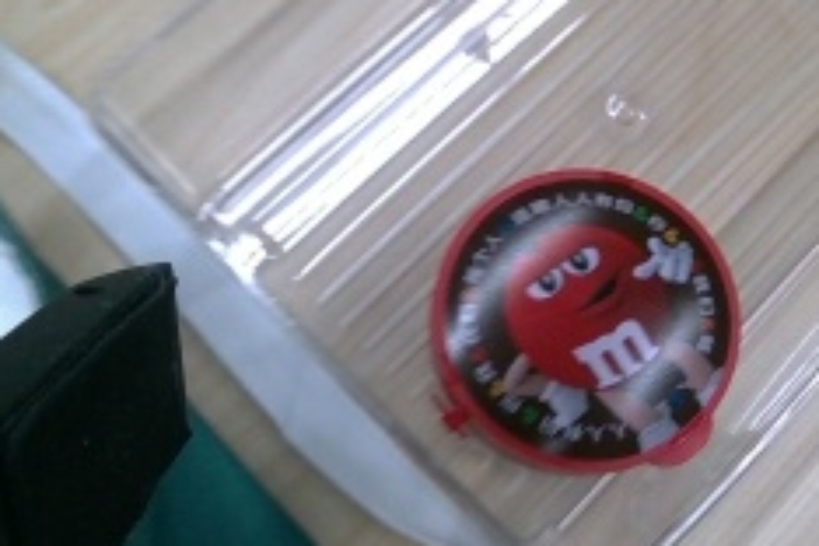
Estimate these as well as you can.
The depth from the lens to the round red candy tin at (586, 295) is 15.7 centimetres.
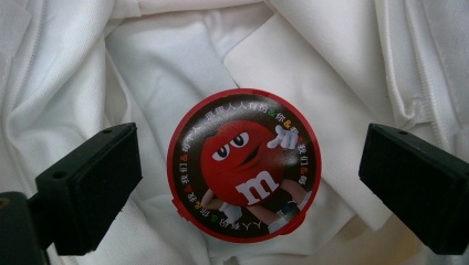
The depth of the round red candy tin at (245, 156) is 9.7 centimetres.
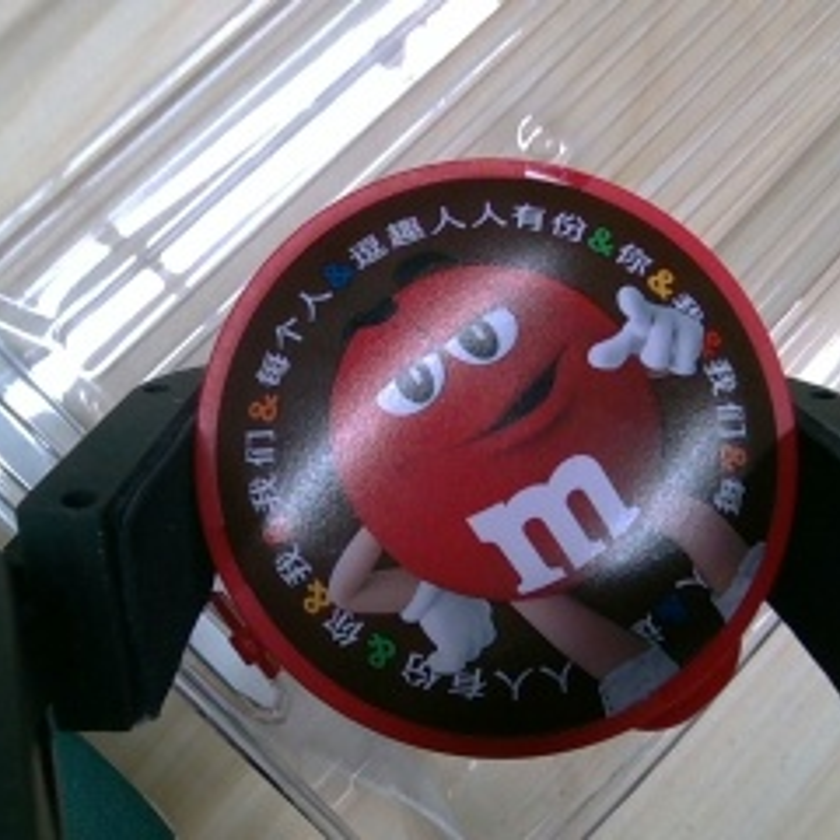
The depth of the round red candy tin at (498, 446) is 8.3 centimetres.
